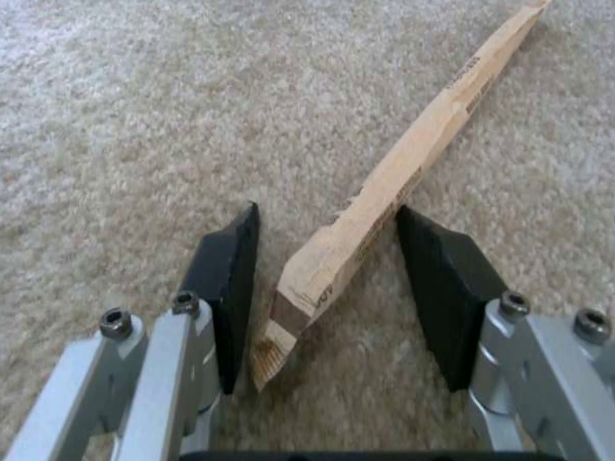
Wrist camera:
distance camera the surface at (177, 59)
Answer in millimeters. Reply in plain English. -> The estimated depth of the surface at (177, 59) from the camera is 203 millimeters.
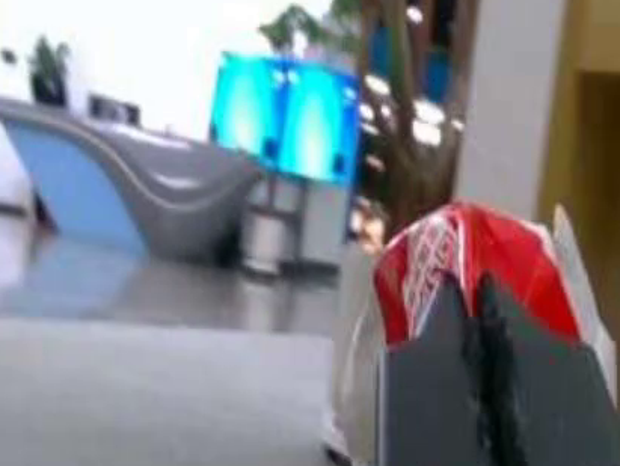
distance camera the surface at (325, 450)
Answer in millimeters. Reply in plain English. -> The estimated depth of the surface at (325, 450) from the camera is 2343 millimeters.
